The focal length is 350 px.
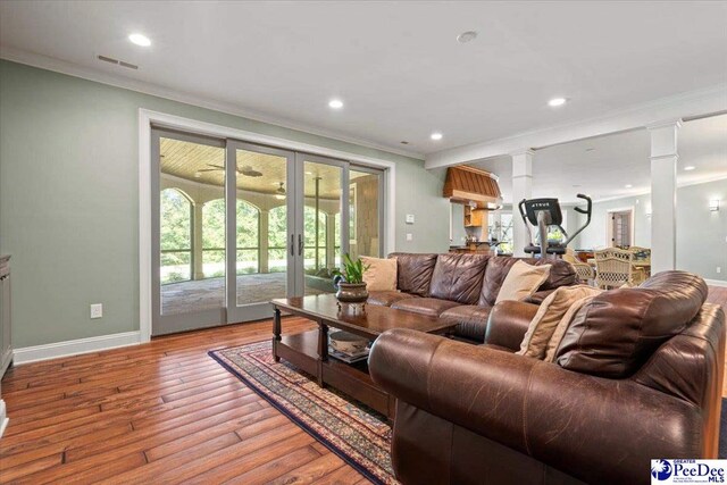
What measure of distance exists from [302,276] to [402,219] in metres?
2.11

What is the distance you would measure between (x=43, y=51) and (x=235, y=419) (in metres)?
3.24

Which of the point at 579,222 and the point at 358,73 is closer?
the point at 358,73

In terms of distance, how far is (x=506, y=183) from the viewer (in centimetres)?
881

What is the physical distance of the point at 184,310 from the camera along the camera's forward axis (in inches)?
149

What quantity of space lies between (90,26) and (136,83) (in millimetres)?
900

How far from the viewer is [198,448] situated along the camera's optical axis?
1694mm

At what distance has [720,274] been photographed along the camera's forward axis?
7.88 m

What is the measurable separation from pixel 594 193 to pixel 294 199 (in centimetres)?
1007

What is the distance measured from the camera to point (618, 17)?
232 cm

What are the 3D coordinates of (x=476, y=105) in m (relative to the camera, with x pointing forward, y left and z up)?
(3.88, -1.27, 1.55)

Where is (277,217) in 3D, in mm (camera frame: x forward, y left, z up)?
(4441, 1104, 322)

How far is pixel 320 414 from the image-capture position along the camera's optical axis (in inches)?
78.7

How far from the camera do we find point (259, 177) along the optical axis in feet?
14.2

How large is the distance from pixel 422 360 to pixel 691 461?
0.68 metres

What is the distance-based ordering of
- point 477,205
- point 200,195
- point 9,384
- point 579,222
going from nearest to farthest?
point 9,384 → point 200,195 → point 477,205 → point 579,222

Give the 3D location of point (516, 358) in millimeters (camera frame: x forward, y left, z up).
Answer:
(1083, -479, -364)

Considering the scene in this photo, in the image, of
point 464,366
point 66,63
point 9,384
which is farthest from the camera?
point 66,63

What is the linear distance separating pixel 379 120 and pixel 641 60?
263 cm

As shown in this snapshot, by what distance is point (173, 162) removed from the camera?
3730mm

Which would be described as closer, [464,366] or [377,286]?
[464,366]

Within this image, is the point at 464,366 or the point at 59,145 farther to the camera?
the point at 59,145

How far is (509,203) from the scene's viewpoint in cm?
1273
